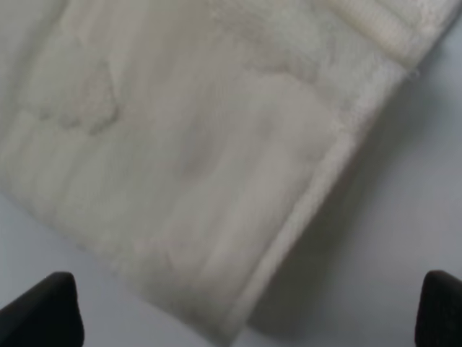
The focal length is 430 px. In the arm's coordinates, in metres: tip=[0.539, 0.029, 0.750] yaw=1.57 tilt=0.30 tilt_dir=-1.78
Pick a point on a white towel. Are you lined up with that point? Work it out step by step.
White towel: at (178, 134)
Where the gripper would land: (259, 259)
Gap right in the picture ≈ -0.028 m
Gap up in the picture ≈ 0.036 m
Picture right, in the arm's axes = (cos(yaw), sin(yaw)) = (cos(1.57), sin(1.57)) = (0.001, 1.000)
Picture up, in the arm's axes = (-sin(yaw), cos(yaw)) = (-1.000, 0.001)
Move = gap right × picture right + gap up × picture up = -0.028 × (0.001, 1.000) + 0.036 × (-1.000, 0.001) = (-0.036, -0.028) m
Target = tip + move = (0.539, 0.029) + (-0.036, -0.028) = (0.503, 0.001) m
Distance to move = √((-0.036)² + (-0.028)²) = 0.046 m
Lined up (within 0.02 m)? 0.046 ≥ 0.02, so no
